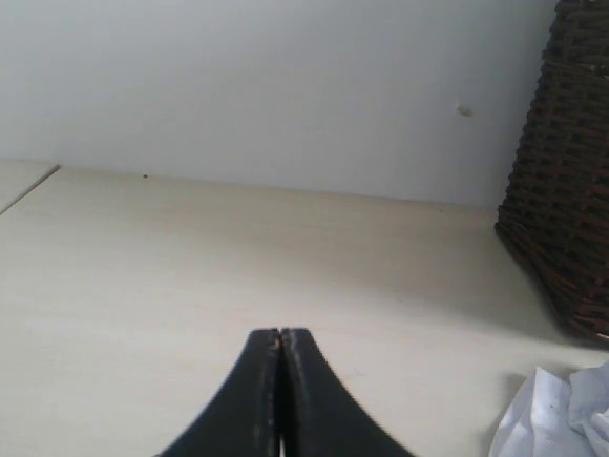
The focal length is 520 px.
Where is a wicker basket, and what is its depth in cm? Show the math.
Pixel: (555, 212)
Edge pixels: (554, 21), (554, 312)
Apparent size = 312 − 21 = 291 px
Actual size ≈ 28.4 cm
Distance = focal length × actual size / apparent size = 520 × 28.4 / 291 = 50.7 cm
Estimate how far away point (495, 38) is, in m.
0.58
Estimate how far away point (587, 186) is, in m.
0.44
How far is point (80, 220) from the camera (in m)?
0.60
